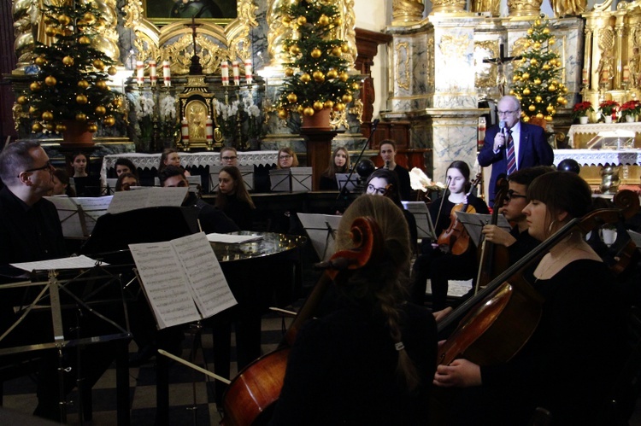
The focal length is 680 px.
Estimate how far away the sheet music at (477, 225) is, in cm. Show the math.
Edge pixels: (456, 213), (511, 228)
Physical size ≈ 40.1 cm
Size in pixels = √((511 − 456)² + (228 − 213)²) = 57 px
Distance = focal length × physical size / size in pixels = 680 × 40.1 / 57 = 478.4 cm
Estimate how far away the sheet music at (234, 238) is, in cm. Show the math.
Edge pixels: (206, 237), (262, 237)
Physical size ≈ 39.2 cm
Size in pixels = 262 − 206 = 56 px
Distance = focal length × physical size / size in pixels = 680 × 39.2 / 56 = 476.0 cm
